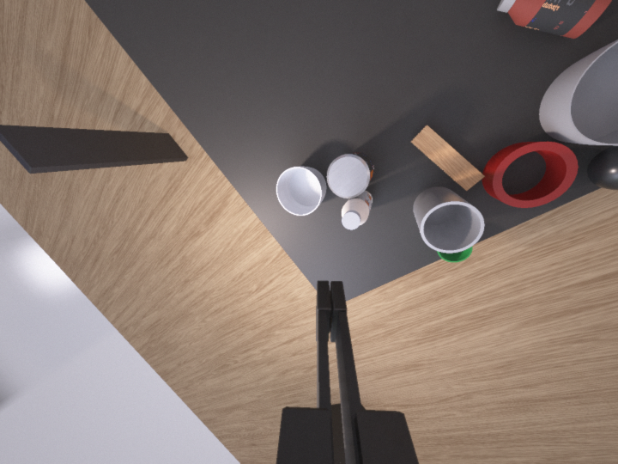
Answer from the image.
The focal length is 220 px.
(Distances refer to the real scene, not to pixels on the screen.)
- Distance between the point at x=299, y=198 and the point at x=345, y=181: 6.9 inches
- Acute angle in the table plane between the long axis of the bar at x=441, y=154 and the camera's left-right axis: 38 degrees
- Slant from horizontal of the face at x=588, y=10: 21 degrees
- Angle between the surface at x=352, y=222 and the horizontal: 0 degrees
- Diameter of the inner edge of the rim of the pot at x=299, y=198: 3.9 inches
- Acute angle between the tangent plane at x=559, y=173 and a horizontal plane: 90 degrees
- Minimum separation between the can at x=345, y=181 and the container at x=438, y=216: 3.9 inches
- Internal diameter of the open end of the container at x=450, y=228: 2.9 inches
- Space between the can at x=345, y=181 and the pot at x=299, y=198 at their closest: 1.1 inches
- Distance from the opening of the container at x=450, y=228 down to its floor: 4.7 inches
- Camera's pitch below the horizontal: 61 degrees
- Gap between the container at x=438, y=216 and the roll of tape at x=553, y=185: 1.7 inches
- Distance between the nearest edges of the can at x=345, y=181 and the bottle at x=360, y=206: 0.2 inches
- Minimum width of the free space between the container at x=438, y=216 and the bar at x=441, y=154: 0.6 inches
